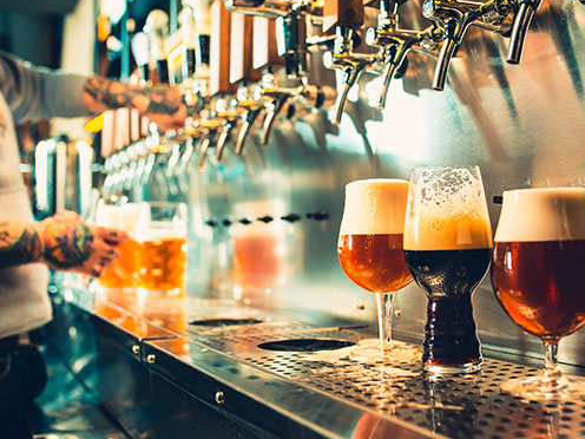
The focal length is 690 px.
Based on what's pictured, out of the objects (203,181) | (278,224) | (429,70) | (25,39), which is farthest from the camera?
(25,39)

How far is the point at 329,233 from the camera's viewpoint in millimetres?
1623

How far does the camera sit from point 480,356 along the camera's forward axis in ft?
2.91

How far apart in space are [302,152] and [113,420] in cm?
78

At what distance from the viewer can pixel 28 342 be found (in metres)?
1.81

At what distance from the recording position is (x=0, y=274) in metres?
1.60

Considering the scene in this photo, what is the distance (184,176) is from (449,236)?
189cm

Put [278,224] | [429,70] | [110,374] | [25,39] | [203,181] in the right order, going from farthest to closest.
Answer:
[25,39], [203,181], [278,224], [110,374], [429,70]

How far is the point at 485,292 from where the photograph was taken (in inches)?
44.7

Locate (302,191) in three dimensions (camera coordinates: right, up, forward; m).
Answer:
(0.03, 0.07, 1.75)

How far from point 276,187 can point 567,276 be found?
1236 mm

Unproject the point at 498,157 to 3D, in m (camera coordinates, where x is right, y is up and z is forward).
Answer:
(0.33, 0.10, 1.10)

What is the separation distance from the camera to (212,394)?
87 centimetres

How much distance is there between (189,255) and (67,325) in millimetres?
590

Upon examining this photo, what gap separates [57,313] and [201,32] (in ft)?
3.57

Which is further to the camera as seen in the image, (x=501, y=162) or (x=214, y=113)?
(x=214, y=113)

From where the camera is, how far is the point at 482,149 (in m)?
1.14

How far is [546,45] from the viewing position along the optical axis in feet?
3.31

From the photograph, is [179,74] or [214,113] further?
[179,74]

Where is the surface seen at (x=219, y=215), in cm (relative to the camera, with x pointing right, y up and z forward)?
(-24, 1, 232)

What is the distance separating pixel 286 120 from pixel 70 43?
4.77 metres

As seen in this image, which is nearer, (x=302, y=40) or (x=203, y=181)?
(x=302, y=40)

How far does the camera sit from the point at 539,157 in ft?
3.35
